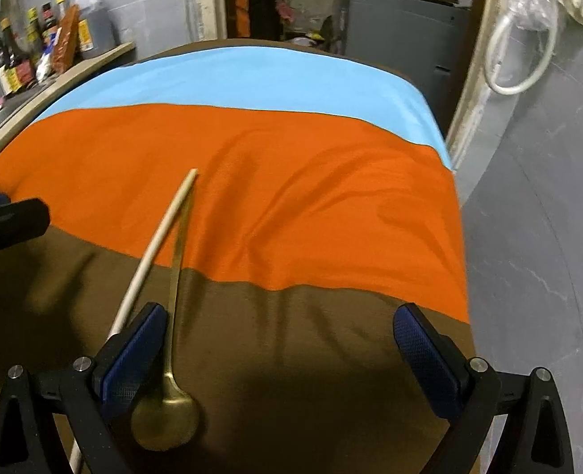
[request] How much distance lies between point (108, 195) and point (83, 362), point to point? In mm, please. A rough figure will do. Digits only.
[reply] 128
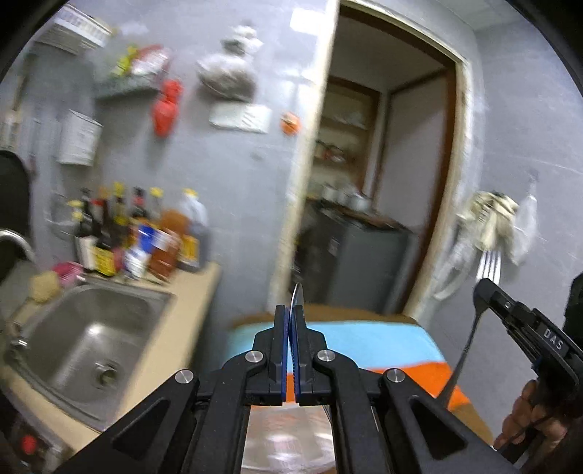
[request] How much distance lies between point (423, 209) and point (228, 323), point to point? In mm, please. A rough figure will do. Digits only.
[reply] 1272
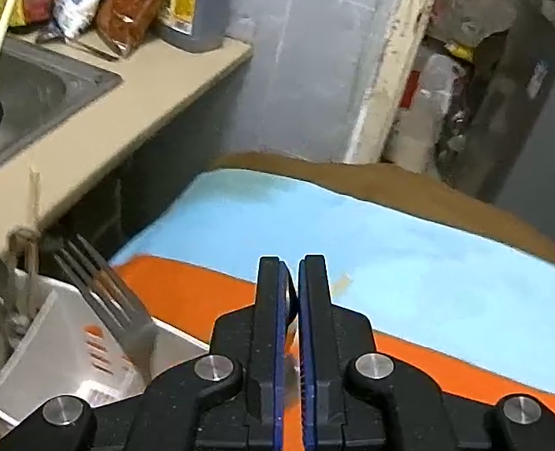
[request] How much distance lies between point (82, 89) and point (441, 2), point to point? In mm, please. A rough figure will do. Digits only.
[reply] 1591
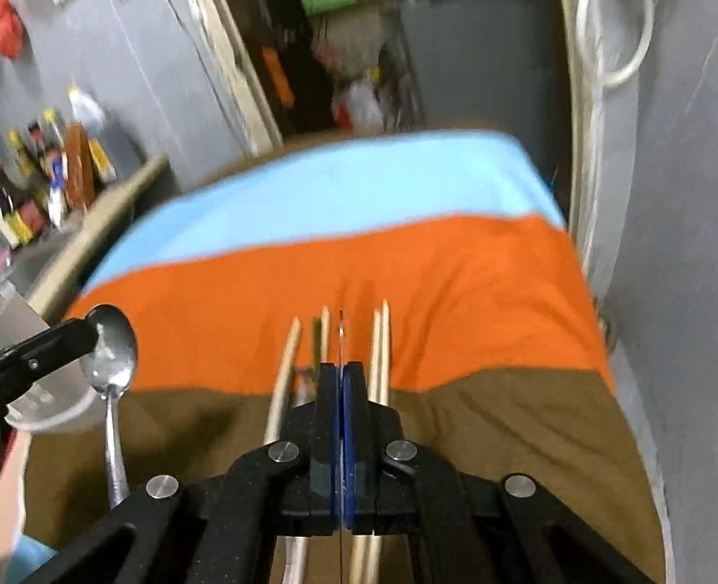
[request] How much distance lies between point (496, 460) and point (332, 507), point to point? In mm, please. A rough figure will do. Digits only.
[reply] 135
